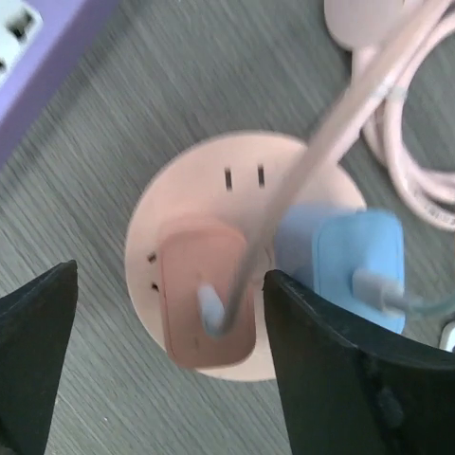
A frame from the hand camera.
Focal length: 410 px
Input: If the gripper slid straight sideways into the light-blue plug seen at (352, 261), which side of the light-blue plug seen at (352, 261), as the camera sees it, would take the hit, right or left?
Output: Left
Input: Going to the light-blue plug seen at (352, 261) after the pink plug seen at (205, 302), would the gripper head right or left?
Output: Right
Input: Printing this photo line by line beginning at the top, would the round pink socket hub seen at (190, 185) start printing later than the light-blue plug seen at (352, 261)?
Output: No
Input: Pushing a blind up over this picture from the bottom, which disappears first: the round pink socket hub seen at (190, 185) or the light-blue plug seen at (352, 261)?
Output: The light-blue plug
